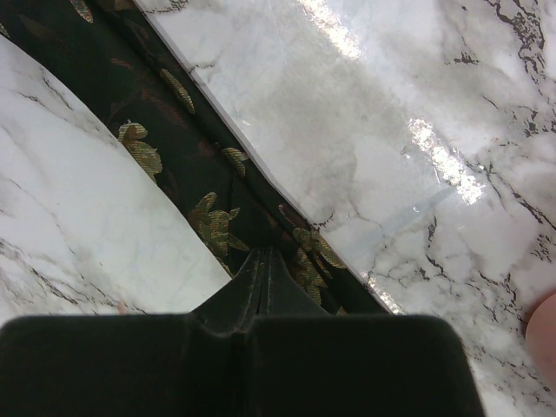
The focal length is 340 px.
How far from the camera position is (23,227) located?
17.6 cm

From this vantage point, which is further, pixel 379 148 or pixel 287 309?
pixel 379 148

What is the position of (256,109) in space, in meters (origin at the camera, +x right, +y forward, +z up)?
(-0.009, 0.136, 0.040)

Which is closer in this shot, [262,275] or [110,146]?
[262,275]

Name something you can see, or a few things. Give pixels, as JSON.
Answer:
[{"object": "tie", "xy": [174, 130]}]

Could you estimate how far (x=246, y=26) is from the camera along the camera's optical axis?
0.417 ft

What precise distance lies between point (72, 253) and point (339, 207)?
13.9cm

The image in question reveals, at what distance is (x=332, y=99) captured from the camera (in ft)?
0.427

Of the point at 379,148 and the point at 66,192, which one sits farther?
the point at 66,192

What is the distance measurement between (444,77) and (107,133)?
0.459 ft

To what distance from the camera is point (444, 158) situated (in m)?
0.130

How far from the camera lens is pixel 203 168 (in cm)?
14.2

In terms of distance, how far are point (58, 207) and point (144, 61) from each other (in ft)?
0.286

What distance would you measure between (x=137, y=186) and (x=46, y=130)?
1.94 inches

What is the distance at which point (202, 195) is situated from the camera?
0.145 meters

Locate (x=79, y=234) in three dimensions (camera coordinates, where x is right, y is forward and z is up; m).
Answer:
(-0.102, 0.171, -0.012)

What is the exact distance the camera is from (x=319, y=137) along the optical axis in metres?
0.136

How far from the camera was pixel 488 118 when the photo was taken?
0.123m
